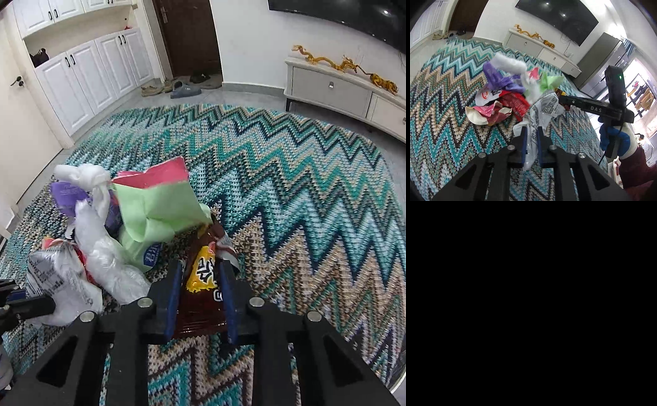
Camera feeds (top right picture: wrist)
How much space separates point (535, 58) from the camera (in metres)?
0.44

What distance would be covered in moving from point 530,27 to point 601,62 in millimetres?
1657

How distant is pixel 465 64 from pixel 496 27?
161.9 centimetres

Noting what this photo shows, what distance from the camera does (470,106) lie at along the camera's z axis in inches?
5.55

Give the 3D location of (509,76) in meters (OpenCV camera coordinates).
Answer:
(-0.043, -0.054, 0.174)

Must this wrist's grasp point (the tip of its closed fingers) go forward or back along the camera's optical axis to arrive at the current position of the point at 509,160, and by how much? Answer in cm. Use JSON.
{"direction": "back", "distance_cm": 6.6}

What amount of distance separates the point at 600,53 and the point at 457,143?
255.4 cm

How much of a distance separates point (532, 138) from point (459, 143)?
0.349 feet

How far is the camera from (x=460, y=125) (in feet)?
0.37

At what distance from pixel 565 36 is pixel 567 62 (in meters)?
0.59

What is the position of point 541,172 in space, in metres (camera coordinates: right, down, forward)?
(0.015, 0.114, 0.128)

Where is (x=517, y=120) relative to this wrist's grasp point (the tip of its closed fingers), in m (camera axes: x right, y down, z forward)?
(-0.027, -0.006, 0.044)

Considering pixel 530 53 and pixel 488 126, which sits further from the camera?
pixel 530 53

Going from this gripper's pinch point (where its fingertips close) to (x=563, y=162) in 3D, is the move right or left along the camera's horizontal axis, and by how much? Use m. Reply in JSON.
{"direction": "right", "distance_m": 0.023}

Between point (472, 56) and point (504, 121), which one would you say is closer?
point (504, 121)

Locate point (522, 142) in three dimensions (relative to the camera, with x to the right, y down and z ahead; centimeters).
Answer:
(-1.0, 3.7, 8.6)

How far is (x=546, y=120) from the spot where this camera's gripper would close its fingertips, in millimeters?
26

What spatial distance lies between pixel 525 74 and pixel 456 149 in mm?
176

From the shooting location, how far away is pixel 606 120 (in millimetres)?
137

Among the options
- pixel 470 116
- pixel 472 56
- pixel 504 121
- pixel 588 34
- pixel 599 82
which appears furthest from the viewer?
pixel 599 82

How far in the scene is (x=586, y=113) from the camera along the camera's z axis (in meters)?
0.35

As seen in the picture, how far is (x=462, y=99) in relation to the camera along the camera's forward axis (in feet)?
0.45

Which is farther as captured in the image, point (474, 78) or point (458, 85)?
point (474, 78)

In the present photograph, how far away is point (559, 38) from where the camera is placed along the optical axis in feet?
5.05

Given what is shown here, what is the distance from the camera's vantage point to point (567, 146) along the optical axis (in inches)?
7.69

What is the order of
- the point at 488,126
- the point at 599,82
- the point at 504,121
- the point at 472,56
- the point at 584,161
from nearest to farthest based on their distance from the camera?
the point at 584,161 < the point at 488,126 < the point at 504,121 < the point at 472,56 < the point at 599,82

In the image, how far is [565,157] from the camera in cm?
6.2
